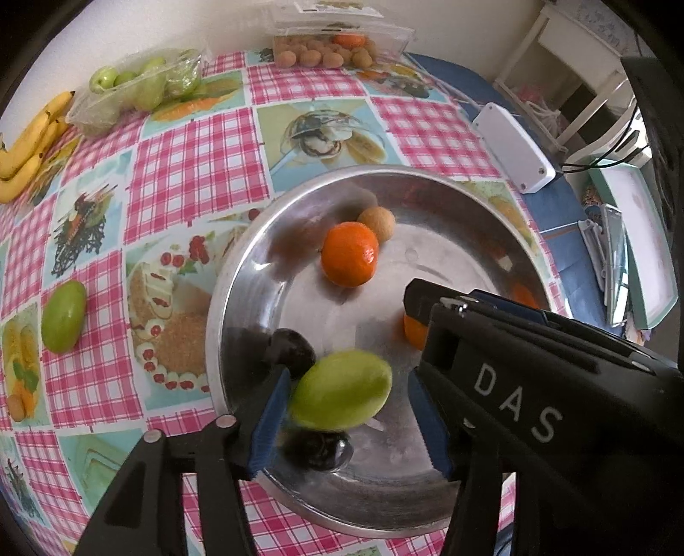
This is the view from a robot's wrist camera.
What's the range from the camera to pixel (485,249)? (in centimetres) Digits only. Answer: 18.2
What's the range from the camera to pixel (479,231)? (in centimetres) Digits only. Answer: 17.8
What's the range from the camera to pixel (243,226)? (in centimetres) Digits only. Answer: 16.3
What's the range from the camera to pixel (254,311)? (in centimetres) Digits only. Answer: 13.9
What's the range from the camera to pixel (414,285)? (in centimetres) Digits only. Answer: 12.4
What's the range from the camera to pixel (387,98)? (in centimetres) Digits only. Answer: 22.7
